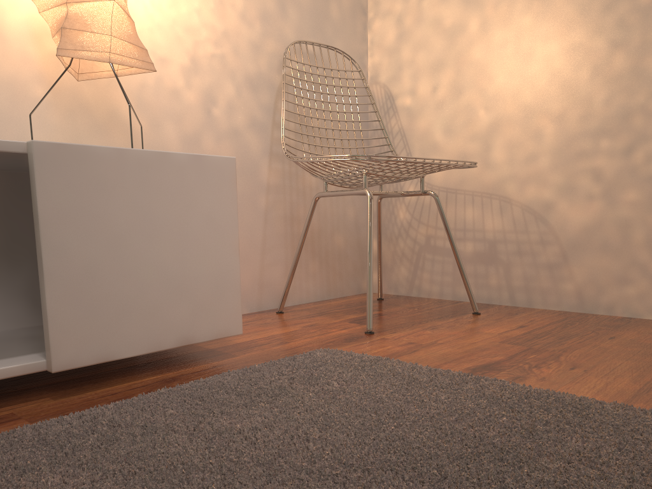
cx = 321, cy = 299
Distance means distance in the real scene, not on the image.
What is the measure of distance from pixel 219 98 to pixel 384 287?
3.21 feet

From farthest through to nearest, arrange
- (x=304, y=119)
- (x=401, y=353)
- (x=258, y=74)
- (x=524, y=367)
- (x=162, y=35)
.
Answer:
(x=304, y=119) > (x=258, y=74) > (x=162, y=35) > (x=401, y=353) > (x=524, y=367)

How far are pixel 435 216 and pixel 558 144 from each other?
0.49m

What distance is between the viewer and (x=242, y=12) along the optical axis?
1.75 meters

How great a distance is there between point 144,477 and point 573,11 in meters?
1.76

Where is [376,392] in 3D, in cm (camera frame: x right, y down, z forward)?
(9, 15, 92)

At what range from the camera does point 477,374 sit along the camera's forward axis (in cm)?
110

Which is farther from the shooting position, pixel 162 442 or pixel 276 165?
pixel 276 165

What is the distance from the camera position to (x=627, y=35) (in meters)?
1.59

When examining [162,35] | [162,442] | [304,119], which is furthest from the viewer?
[304,119]

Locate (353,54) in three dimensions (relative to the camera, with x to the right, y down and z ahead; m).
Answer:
(0.12, -0.93, 2.13)

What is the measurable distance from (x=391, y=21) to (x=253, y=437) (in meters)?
1.87

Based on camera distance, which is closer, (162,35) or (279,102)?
(162,35)

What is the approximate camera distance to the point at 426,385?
3.12ft

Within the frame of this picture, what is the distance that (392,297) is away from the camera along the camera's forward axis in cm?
218

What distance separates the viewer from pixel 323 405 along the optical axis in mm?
863

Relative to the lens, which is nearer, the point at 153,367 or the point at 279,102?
the point at 153,367

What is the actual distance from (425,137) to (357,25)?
0.51 m

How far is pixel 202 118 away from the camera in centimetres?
167

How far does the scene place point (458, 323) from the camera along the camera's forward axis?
163 centimetres

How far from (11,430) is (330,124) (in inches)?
63.0

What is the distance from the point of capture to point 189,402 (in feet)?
2.95

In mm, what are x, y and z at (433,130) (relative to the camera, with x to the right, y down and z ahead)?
(405, -611, 2042)
